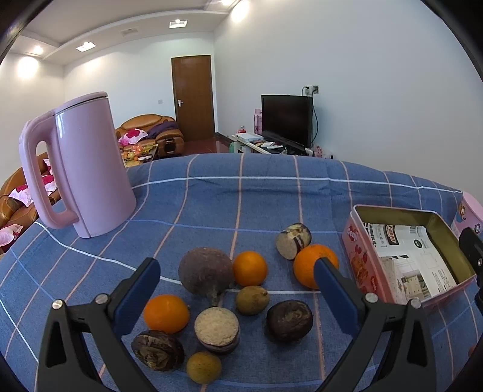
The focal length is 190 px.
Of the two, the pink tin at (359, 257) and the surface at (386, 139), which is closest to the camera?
the pink tin at (359, 257)
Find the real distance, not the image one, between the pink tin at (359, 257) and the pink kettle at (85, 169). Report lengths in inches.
14 in
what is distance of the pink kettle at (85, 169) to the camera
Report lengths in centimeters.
19 cm
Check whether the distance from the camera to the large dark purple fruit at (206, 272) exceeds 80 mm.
yes
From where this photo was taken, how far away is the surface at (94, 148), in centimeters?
20 cm
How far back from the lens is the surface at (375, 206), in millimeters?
198 mm
